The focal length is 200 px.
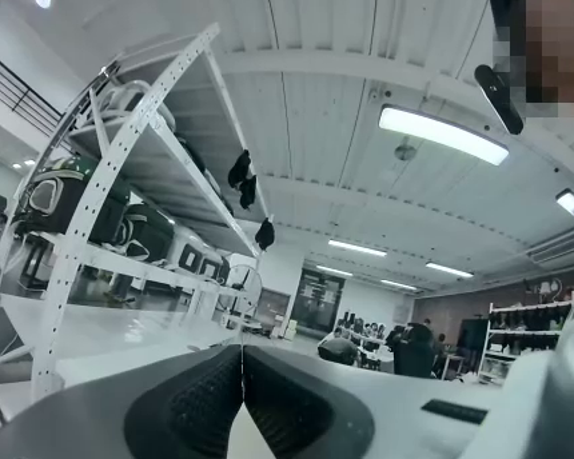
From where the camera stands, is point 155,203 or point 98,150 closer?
point 98,150

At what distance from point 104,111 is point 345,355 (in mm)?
3822

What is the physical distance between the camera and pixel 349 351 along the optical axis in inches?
118.34

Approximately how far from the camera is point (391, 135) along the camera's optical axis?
1.993 meters

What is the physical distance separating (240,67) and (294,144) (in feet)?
3.913

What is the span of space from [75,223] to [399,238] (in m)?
4.715

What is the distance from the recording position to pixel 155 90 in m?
0.434

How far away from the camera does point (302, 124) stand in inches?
85.31

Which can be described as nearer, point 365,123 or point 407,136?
point 407,136

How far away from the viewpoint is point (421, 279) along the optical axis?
5.530 m

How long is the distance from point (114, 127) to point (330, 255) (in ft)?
18.409

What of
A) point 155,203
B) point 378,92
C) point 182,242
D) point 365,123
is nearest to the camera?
point 182,242

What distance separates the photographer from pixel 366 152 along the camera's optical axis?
2336 mm

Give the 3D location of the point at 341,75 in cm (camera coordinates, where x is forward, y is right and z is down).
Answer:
(154.0, 51.0, -130.6)

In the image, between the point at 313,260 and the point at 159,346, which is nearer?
the point at 159,346

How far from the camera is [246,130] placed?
2383 millimetres

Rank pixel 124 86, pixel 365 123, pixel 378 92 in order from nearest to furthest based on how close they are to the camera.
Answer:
pixel 124 86
pixel 378 92
pixel 365 123

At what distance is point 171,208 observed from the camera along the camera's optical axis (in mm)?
1260

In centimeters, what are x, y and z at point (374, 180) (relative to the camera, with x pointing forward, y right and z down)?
(277.0, 121.4, -67.3)

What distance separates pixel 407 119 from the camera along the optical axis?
1.411 metres

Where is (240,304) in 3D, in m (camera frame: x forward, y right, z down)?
(2.911, -0.684, 1.169)

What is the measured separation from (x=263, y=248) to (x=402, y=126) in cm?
172.3

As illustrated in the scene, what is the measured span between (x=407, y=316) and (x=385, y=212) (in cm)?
413.3
